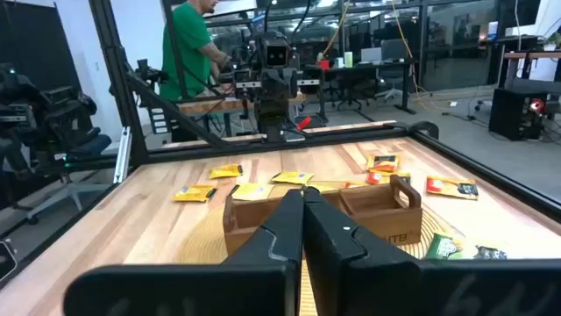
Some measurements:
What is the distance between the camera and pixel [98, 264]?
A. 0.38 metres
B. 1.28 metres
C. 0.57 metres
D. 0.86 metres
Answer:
A
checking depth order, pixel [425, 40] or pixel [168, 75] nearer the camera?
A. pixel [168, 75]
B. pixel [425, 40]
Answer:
A
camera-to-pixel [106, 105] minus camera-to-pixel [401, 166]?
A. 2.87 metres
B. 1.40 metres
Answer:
A
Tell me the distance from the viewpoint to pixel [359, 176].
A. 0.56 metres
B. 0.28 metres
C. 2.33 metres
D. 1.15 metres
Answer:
A
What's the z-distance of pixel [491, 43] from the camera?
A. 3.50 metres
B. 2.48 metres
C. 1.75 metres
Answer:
A
